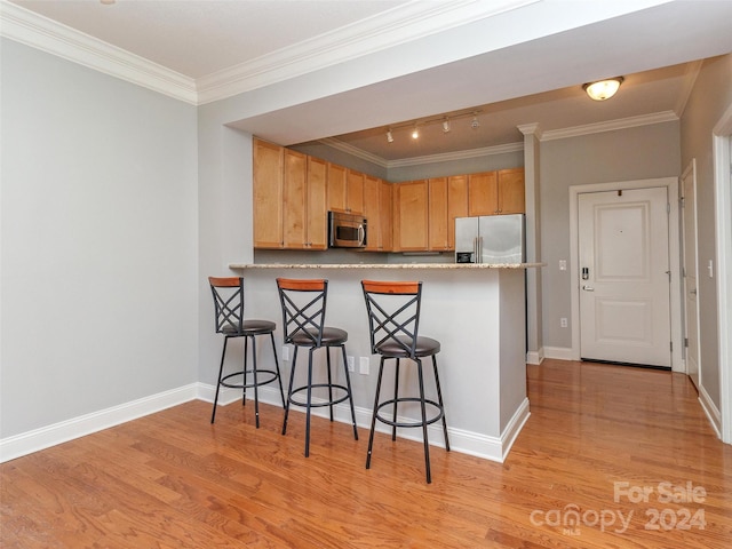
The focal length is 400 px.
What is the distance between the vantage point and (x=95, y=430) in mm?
2812

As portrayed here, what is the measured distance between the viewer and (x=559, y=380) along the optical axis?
399cm

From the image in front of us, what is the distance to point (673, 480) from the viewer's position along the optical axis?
2.12m

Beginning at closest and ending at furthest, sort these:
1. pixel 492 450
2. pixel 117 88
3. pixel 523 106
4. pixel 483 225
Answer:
pixel 492 450 < pixel 117 88 < pixel 523 106 < pixel 483 225

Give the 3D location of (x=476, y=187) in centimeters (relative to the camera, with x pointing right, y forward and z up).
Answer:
(147, 539, 117)

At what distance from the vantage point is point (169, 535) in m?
1.73

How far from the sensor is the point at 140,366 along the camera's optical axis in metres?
3.13

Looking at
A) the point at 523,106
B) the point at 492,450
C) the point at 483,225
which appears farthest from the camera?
the point at 483,225

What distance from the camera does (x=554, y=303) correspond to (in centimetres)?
495

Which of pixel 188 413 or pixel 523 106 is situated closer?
pixel 188 413

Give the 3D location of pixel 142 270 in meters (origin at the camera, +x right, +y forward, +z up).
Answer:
(-1.73, 3.13, 0.03)

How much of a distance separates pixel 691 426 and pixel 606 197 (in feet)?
8.89

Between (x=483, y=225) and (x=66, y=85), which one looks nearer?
(x=66, y=85)

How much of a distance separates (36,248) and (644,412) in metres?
4.43

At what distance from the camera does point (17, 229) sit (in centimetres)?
245

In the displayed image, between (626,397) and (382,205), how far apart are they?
144 inches

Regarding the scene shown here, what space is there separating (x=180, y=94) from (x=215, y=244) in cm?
129

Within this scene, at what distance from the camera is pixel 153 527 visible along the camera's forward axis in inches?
70.1

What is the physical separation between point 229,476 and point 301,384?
1.08 metres

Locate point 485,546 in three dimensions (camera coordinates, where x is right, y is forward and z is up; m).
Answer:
(0.49, 1.65, -1.11)

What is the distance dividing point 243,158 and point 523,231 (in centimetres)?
321

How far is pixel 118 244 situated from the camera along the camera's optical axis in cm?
297

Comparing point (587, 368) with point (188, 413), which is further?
point (587, 368)
